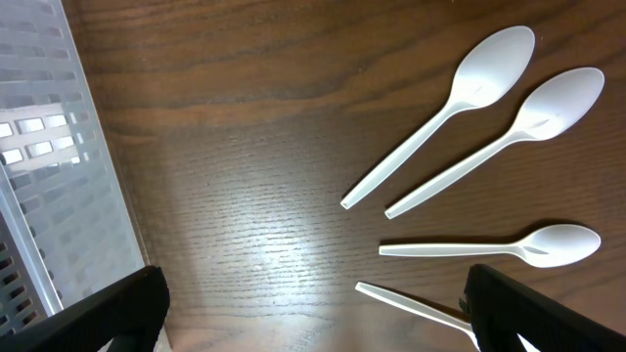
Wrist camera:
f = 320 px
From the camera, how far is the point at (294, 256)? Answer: 25.9 centimetres from the camera.
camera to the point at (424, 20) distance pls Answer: 20.1 centimetres or so.
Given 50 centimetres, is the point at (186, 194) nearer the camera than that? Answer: Yep
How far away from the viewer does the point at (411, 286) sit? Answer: The point at (411, 286) sits about 26.1 centimetres away.
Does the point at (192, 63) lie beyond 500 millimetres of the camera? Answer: Nope
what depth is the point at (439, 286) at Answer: Roughly 26.0 centimetres from the viewpoint.
